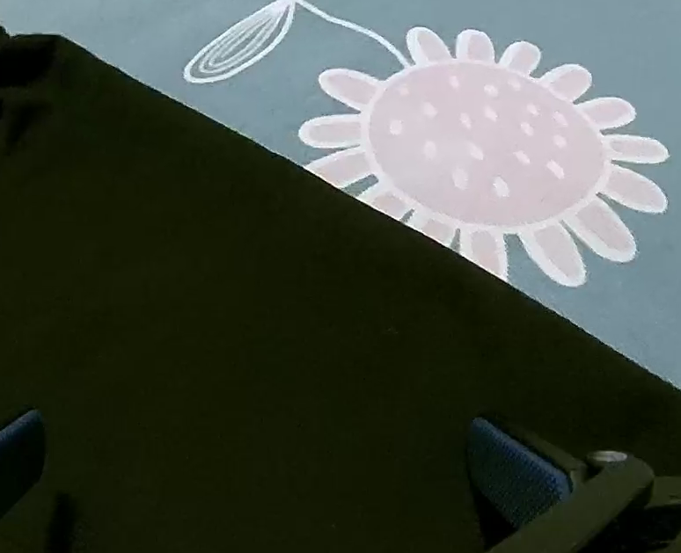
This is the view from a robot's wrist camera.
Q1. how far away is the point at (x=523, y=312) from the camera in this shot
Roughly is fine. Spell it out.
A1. one hundred sixty-six millimetres

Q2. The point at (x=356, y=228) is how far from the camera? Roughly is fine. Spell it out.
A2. one hundred ninety millimetres

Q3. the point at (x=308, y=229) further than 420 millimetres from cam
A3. no

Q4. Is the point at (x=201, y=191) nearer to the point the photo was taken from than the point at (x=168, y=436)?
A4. no

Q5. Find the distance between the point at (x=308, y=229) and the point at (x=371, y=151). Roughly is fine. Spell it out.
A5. fifty-five millimetres

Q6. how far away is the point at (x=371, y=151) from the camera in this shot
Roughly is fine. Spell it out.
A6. two hundred thirty-four millimetres

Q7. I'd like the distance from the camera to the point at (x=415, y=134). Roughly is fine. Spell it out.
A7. two hundred thirty-eight millimetres

